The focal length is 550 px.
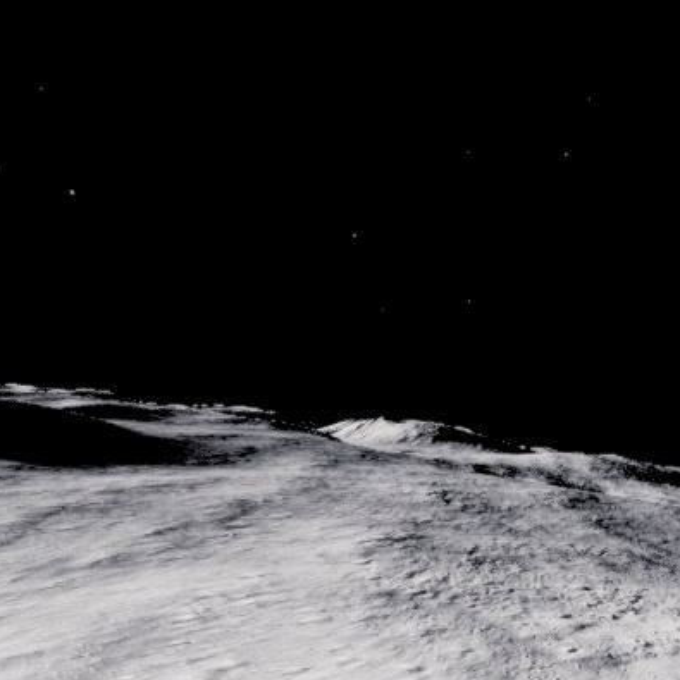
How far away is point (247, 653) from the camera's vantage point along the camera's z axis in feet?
66.5

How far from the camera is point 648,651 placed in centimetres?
1925

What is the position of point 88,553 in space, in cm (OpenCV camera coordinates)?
(-1911, 1707, 4207)

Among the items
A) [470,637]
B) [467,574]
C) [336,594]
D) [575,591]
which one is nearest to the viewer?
[470,637]

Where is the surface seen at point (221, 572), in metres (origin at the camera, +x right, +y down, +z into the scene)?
(-7.89, 16.24, 36.18)

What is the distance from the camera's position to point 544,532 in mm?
56880

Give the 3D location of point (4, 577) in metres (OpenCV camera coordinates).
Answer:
(-22.05, 16.33, 36.51)

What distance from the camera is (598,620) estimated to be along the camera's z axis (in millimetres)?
24730

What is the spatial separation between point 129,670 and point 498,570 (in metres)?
27.4

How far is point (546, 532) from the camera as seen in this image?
187 ft

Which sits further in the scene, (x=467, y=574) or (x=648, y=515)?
(x=648, y=515)

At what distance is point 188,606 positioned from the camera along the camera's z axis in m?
28.5

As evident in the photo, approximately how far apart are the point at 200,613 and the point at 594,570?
30867 mm

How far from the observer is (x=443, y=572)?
36606mm

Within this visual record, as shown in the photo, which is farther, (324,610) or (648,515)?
(648,515)

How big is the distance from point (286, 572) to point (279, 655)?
657 inches

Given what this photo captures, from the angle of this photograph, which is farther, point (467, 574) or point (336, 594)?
point (467, 574)

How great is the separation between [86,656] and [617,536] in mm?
56749

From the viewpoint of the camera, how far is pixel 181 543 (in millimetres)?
45049

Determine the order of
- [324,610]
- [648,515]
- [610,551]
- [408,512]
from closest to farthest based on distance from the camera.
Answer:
[324,610] < [610,551] < [408,512] < [648,515]

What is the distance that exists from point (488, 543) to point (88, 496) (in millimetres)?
44987

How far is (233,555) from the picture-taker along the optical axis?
41168 millimetres

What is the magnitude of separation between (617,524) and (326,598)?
52480 mm
